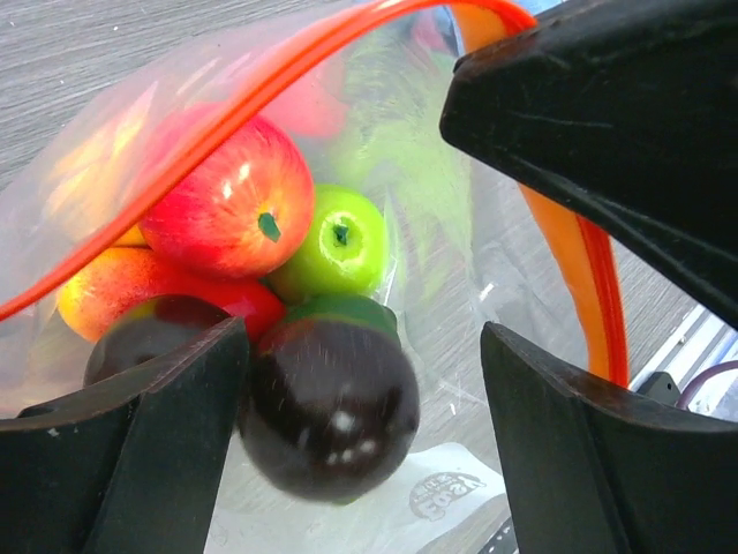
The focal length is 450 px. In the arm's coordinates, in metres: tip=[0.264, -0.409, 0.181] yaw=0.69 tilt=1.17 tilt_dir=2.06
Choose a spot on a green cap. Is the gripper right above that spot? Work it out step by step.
Green cap: at (353, 309)
Going straight down, the gripper lands at: (362, 330)
Error right in the picture ≈ 0.009 m
Error up in the picture ≈ 0.012 m
Picture right, in the arm's axes = (cos(yaw), sin(yaw)) = (cos(0.69), sin(0.69)) = (0.771, 0.637)
Picture up, in the arm's axes = (-sin(yaw), cos(yaw)) = (-0.637, 0.771)
Move = error right × picture right + error up × picture up = 0.009 × (0.771, 0.637) + 0.012 × (-0.637, 0.771) = (-0.001, 0.015) m
New position = tip + move = (0.264, -0.409) + (-0.001, 0.015) = (0.263, -0.394) m
Length of the move = √((-0.001)² + 0.015²) = 0.015 m
Lined up (within 0.02 m)? 0.015 < 0.02, so yes
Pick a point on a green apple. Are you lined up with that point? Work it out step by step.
Green apple: at (340, 245)
Going straight down, the gripper lands at: (362, 330)
Error right in the picture ≈ 0.020 m (measured in the arm's xy plane; from this camera angle, the point appears left of the landing spot)
Error up in the picture ≈ 0.054 m
Picture right, in the arm's axes = (cos(yaw), sin(yaw)) = (cos(0.69), sin(0.69)) = (0.771, 0.637)
Picture up, in the arm's axes = (-sin(yaw), cos(yaw)) = (-0.637, 0.771)
Move = error right × picture right + error up × picture up = 0.020 × (0.771, 0.637) + 0.054 × (-0.637, 0.771) = (-0.019, 0.054) m
New position = tip + move = (0.264, -0.409) + (-0.019, 0.054) = (0.245, -0.355) m
Length of the move = √((-0.019)² + 0.054²) = 0.057 m
Lined up (within 0.02 m)? 0.057 ≥ 0.02, so no
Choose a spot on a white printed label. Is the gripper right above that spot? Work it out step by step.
White printed label: at (444, 498)
Going straight down, the gripper lands at: (362, 330)
Error right in the picture ≈ 0.136 m
Error up in the picture ≈ -0.094 m
Picture right, in the arm's axes = (cos(yaw), sin(yaw)) = (cos(0.69), sin(0.69)) = (0.771, 0.637)
Picture up, in the arm's axes = (-sin(yaw), cos(yaw)) = (-0.637, 0.771)
Move = error right × picture right + error up × picture up = 0.136 × (0.771, 0.637) + (-0.094) × (-0.637, 0.771) = (0.165, 0.014) m
New position = tip + move = (0.264, -0.409) + (0.165, 0.014) = (0.429, -0.395) m
Length of the move = √(0.165² + 0.014²) = 0.166 m
Lined up (within 0.02 m)? 0.166 ≥ 0.02, so no
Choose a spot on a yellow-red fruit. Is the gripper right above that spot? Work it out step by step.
Yellow-red fruit: at (110, 290)
Going straight down, the gripper lands at: (362, 330)
Error right in the picture ≈ -0.083 m
Error up in the picture ≈ 0.022 m
Picture right, in the arm's axes = (cos(yaw), sin(yaw)) = (cos(0.69), sin(0.69)) = (0.771, 0.637)
Picture up, in the arm's axes = (-sin(yaw), cos(yaw)) = (-0.637, 0.771)
Move = error right × picture right + error up × picture up = -0.083 × (0.771, 0.637) + 0.022 × (-0.637, 0.771) = (-0.078, -0.036) m
New position = tip + move = (0.264, -0.409) + (-0.078, -0.036) = (0.186, -0.445) m
Length of the move = √((-0.078)² + (-0.036)²) = 0.086 m
Lined up (within 0.02 m)? 0.086 ≥ 0.02, so no
